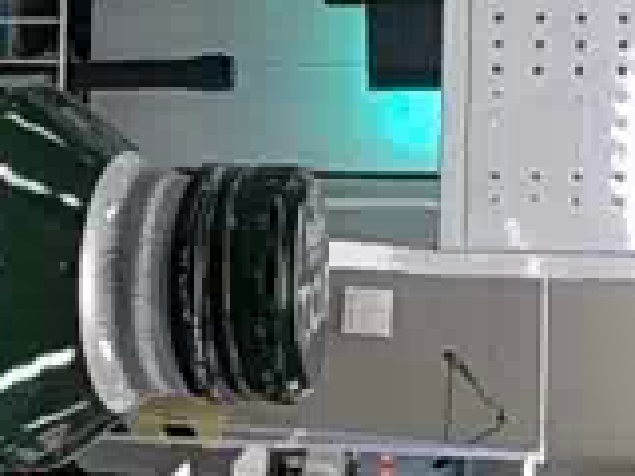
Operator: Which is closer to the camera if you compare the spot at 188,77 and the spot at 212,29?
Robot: spot at 188,77
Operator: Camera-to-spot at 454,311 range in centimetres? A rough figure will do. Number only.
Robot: 215
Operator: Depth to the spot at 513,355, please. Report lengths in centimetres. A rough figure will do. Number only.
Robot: 212
